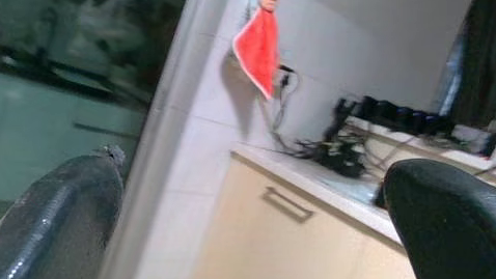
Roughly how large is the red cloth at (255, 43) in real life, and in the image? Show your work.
Physical size ~ 19.2 cm
Edges: (255, 12), (255, 84)
Size in pixels = 84 - 12 = 72 px
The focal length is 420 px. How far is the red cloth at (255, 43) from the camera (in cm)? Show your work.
Depth = focal length * physical size / size in pixels = 420 * 19.2 / 72 = 112.0 cm
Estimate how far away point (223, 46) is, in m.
1.15
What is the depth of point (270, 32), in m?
1.16
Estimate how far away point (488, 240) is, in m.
0.07
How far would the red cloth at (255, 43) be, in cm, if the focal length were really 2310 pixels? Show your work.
Depth = focal length * physical size / size in pixels = 2310 * 19.2 / 72 = 616.0 cm
